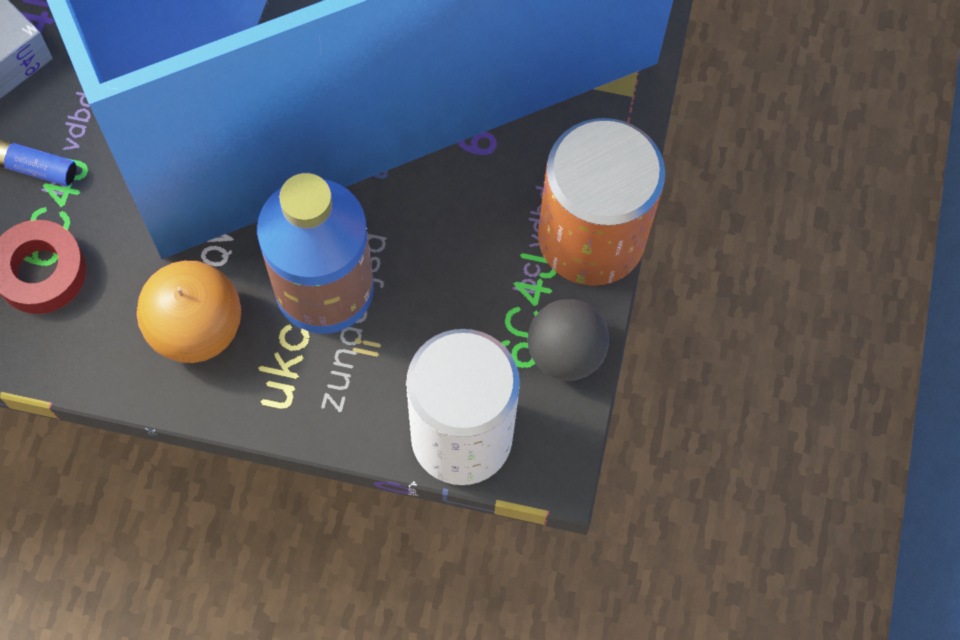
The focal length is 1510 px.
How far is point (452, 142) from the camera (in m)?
1.064
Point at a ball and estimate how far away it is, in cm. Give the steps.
Pixel: (568, 339)
Edge pixels: (568, 299), (568, 380)
Apparent size = 380 - 299 = 81 px
Actual size ≈ 5.2 cm
Distance = focal length · actual size / apparent size = 1510 · 5.2 / 81 = 96.9 cm
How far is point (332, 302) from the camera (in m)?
0.965
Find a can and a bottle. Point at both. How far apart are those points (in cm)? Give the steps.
Can: at (462, 405), depth ≈ 87.2 cm
Bottle: at (317, 253), depth ≈ 91.2 cm
Gap across the image ≈ 12.6 cm
Depth gap = 91.2 - 87.2 = 4.0 cm
Straight-line distance = √(gap across the image² + depth gap²) = √(12.6² + 4.0²) = 13.2 cm
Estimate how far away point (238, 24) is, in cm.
109.4
